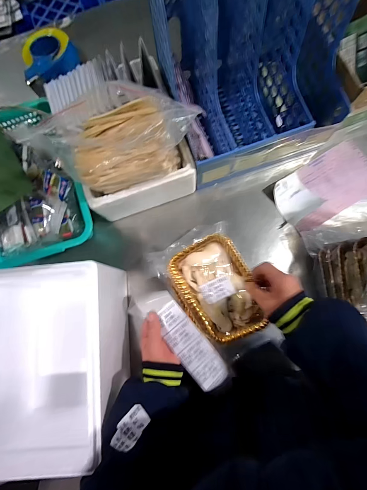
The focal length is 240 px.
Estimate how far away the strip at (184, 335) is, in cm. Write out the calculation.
Endpoints: (150, 294), (220, 384)
Real span ≈ 21.3 cm
Apparent span = √((220 - 150)² + (384 - 294)²) = 114 px
Depth = focal length × real span / apparent span = 240 × 21.3 / 114 = 44.8 cm
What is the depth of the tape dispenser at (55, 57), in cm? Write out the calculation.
Endpoints: (26, 84), (72, 42)
Real span ≈ 16.7 cm
Apparent span = √((72 - 26)² + (84 - 42)²) = 62 px
Depth = focal length × real span / apparent span = 240 × 16.7 / 62 = 64.6 cm
